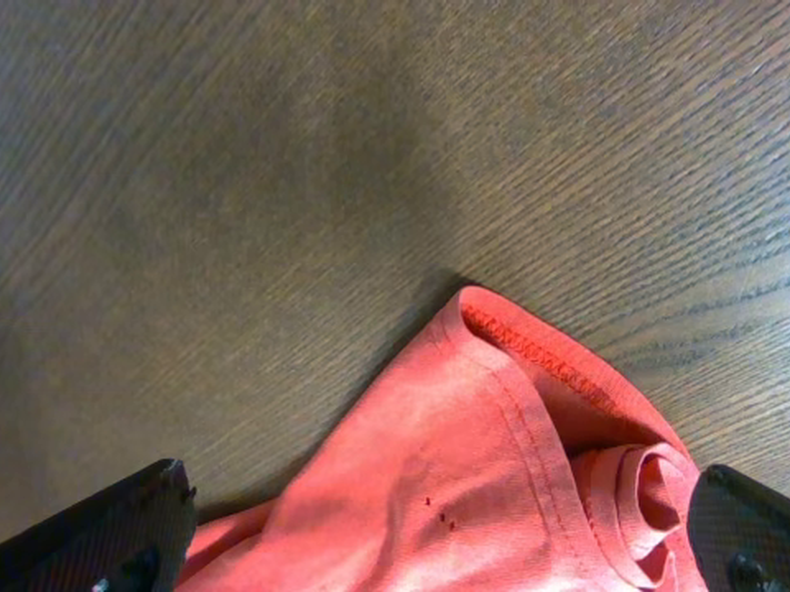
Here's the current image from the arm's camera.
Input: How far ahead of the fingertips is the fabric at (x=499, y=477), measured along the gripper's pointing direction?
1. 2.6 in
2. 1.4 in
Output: 1
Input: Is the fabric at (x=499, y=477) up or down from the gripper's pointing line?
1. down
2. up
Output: 1
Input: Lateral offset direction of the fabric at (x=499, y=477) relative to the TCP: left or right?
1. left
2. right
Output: 2
